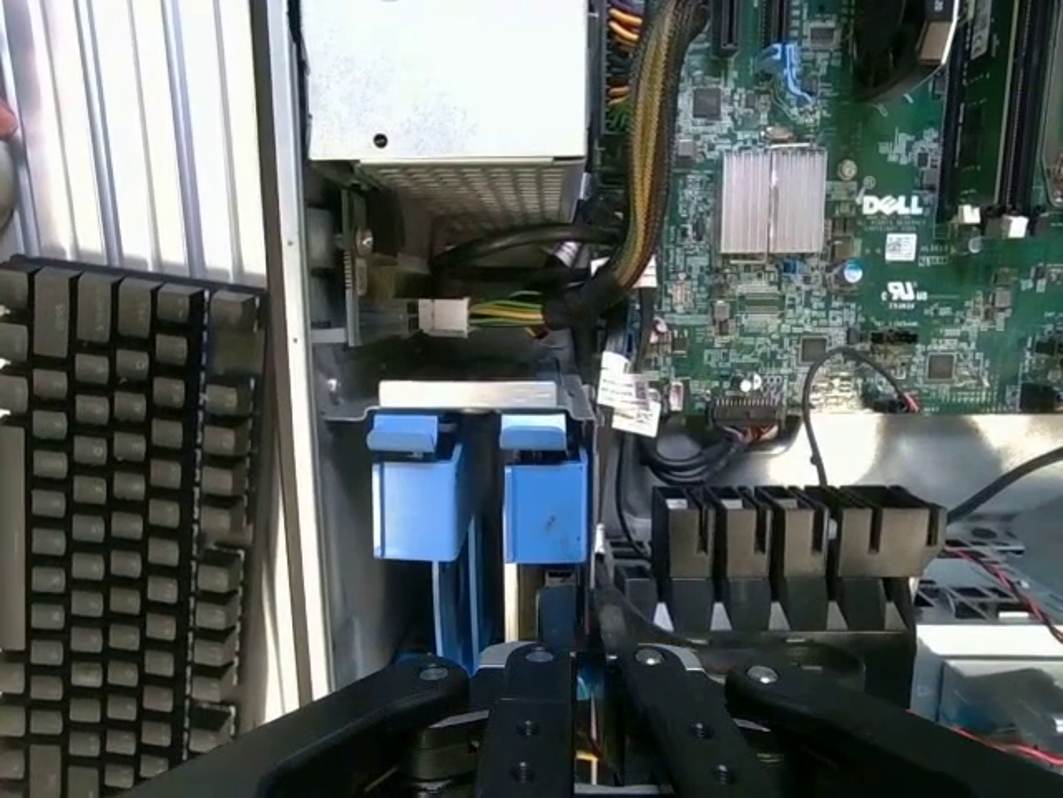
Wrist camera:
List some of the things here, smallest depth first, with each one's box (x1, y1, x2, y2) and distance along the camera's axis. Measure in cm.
1. black yellow cable bundle: [473, 0, 708, 329]; 19.9 cm
2. black cooling fan: [854, 0, 962, 101]; 22.6 cm
3. black plastic bracket: [756, 487, 829, 630]; 23.2 cm
4. black plastic bracket: [704, 489, 774, 632]; 23.2 cm
5. black plastic bracket: [653, 487, 716, 635]; 23.5 cm
6. black plastic bracket: [615, 560, 658, 618]; 23.8 cm
7. silver heatsink: [719, 146, 827, 256]; 27.8 cm
8. green motherboard: [648, 0, 1063, 414]; 28.9 cm
9. black computer keyboard: [0, 259, 264, 798]; 29.5 cm

